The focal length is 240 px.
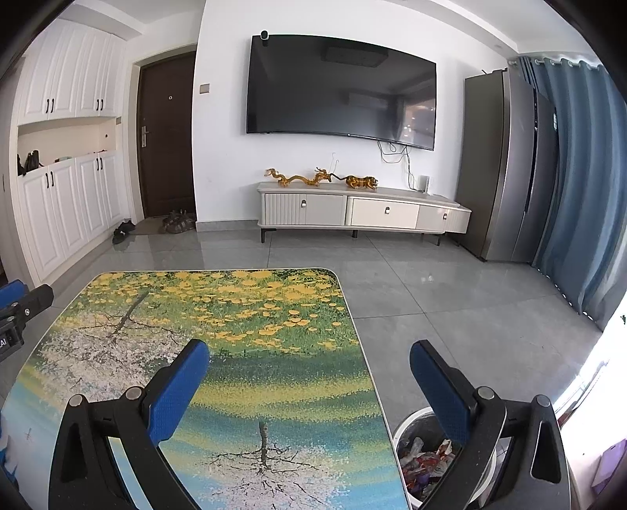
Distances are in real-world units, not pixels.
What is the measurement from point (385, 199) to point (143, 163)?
260.7 cm

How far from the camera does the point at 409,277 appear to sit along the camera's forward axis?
142.2cm

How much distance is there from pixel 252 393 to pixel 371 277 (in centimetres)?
124.0

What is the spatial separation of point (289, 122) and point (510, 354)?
203.1 cm

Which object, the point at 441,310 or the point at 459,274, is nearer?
the point at 441,310

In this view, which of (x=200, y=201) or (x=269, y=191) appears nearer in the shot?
(x=269, y=191)

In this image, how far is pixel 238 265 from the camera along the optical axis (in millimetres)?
1457

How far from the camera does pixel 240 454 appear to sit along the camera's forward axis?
6.90 inches

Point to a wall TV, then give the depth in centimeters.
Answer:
[340, 86], 141.9 centimeters

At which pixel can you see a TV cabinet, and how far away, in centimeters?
[364, 212], 171.1 centimeters

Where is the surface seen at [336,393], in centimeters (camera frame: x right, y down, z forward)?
(3.1, 13.4, 24.7)

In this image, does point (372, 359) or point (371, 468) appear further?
point (372, 359)

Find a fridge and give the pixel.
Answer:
[505, 164]

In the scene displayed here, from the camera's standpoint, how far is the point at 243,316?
1.185ft

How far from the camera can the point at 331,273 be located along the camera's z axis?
1.595 ft

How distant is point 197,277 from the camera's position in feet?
1.50

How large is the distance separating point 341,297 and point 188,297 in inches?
10.78

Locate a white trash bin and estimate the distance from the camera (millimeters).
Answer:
(404, 431), 369 millimeters

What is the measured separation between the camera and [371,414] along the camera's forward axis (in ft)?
0.72

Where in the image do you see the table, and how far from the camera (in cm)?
(220,305), 38.1 cm

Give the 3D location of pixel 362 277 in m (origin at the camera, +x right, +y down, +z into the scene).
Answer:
(0.309, 0.025, 1.385)

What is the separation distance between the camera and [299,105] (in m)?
1.48
